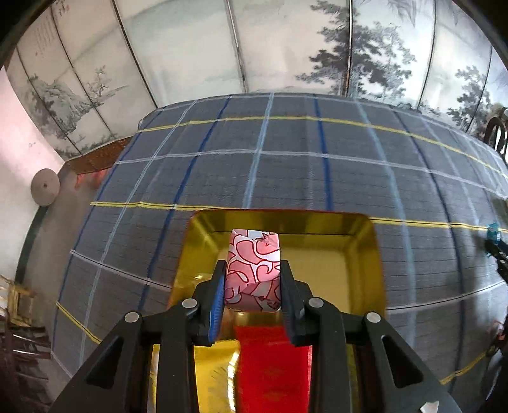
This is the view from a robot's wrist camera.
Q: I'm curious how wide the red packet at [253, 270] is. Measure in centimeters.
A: About 3.0 cm.
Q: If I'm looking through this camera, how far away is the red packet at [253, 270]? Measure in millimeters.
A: About 105 mm.
